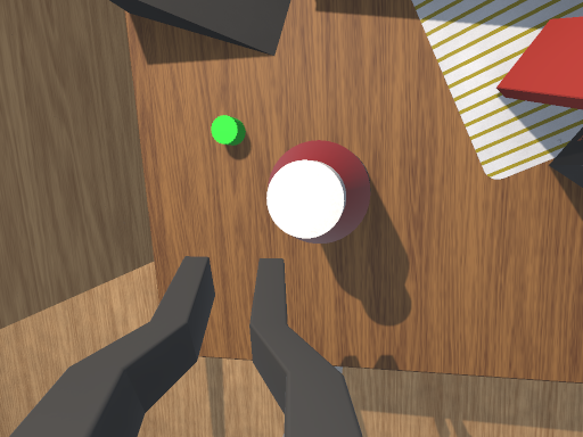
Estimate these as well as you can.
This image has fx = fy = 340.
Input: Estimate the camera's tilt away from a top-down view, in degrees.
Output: 15
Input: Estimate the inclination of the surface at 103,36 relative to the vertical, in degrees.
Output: 0
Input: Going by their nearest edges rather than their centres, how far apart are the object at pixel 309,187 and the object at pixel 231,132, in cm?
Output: 4.7
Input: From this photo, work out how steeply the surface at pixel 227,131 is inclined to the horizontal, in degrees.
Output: 0
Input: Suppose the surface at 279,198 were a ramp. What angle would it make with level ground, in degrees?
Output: 0
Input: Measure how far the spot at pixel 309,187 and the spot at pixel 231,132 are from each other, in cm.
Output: 12.1
